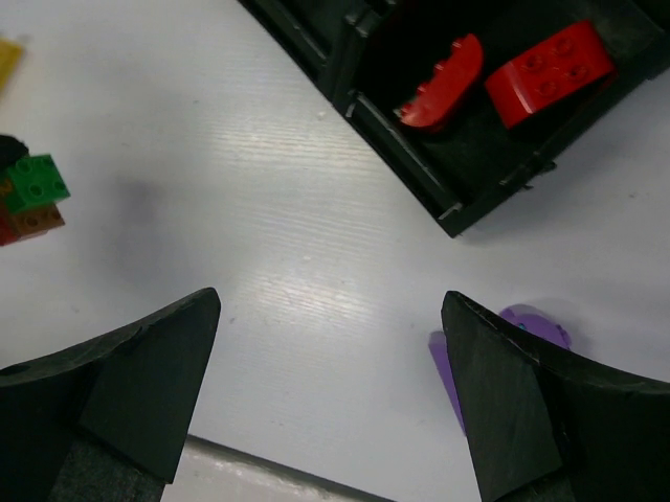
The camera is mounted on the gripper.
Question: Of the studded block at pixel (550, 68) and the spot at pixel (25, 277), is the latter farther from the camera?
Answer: Yes

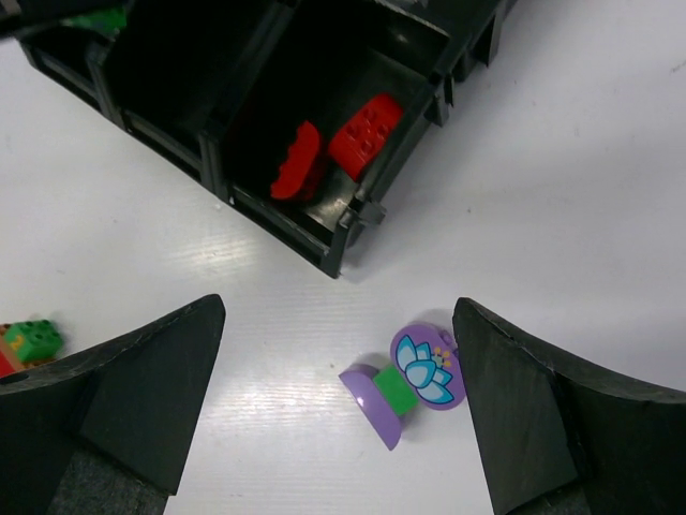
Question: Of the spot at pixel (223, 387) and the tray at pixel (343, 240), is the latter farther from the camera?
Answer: No

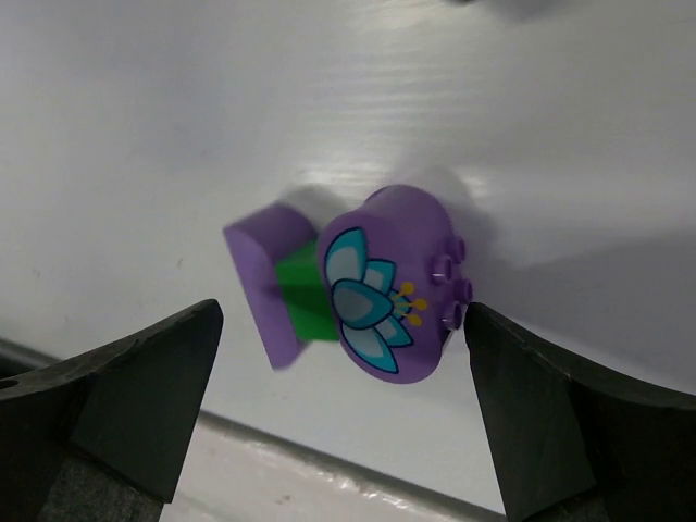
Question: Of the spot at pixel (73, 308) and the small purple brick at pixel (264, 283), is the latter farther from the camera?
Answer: No

